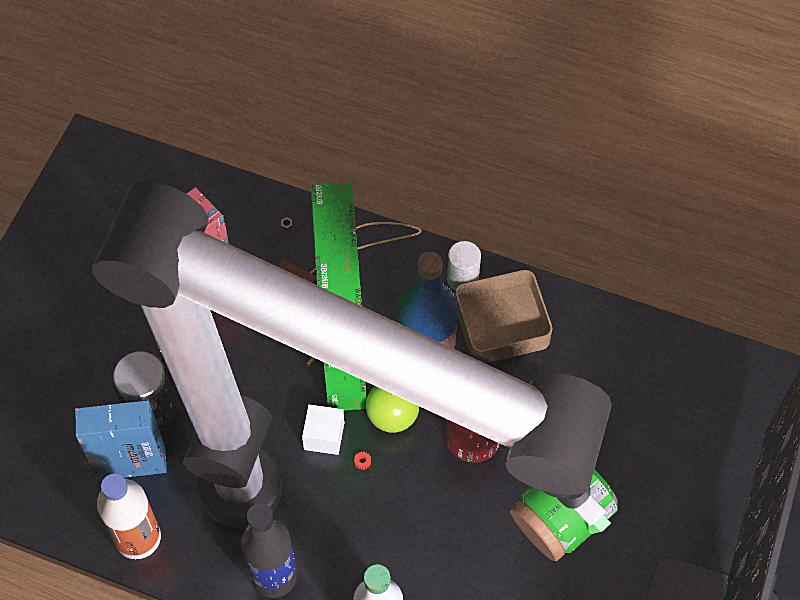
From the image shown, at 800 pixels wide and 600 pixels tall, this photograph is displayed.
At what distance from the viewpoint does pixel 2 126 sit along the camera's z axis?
3.291 metres

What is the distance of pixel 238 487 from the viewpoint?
1.888 metres

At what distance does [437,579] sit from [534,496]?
32.3 cm

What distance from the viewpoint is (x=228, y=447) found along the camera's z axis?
183.1 centimetres

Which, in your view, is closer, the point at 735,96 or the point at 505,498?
the point at 505,498

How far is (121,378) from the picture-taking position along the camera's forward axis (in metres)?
1.977

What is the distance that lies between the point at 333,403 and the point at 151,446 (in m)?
0.257

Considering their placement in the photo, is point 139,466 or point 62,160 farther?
point 62,160

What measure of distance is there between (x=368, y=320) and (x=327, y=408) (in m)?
0.594

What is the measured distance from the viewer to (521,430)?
1472 mm

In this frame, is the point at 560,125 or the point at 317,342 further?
the point at 560,125

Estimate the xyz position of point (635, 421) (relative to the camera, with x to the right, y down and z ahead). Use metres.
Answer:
(0.323, 0.166, 2.087)

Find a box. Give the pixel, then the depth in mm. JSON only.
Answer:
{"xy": [121, 439], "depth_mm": 1934}

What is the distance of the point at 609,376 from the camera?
6.950 feet

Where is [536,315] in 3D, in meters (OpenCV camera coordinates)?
(0.193, 0.022, 2.159)

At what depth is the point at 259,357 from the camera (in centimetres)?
213.1

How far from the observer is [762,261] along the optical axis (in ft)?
10.295

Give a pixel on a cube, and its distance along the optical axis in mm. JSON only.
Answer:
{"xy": [323, 429], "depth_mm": 2030}

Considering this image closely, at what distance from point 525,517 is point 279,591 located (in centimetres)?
40.7
